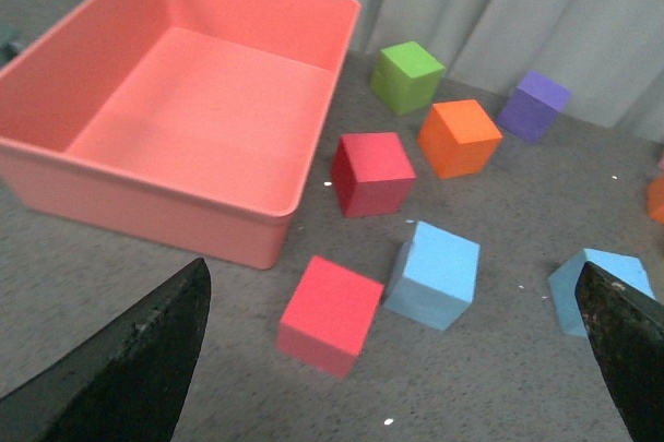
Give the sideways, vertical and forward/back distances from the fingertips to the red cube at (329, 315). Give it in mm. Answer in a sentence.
In the end effector's own frame, reaching the red cube at (329, 315) takes a move of 24 mm left, 163 mm down and 149 mm forward.

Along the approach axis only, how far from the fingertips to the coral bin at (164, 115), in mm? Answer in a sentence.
The gripper's remaining advance to be level with the coral bin at (164, 115) is 377 mm.

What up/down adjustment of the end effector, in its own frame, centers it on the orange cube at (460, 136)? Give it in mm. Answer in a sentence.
In the end effector's frame, the vertical correction needed to align with the orange cube at (460, 136) is 111 mm down.

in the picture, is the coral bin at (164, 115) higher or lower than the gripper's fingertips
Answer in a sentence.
The coral bin at (164, 115) is higher in the picture.

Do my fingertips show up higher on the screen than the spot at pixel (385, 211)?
No.

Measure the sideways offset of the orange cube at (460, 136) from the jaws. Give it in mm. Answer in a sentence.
The lateral shift required before the jaws line up with the orange cube at (460, 136) is 110 mm right.

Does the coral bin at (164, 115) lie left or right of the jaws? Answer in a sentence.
To bring the tool in line with the coral bin at (164, 115), nudge it left.

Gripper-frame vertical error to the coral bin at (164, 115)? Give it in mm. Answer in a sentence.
In the gripper's frame, the vertical correction needed to align with the coral bin at (164, 115) is 93 mm down.

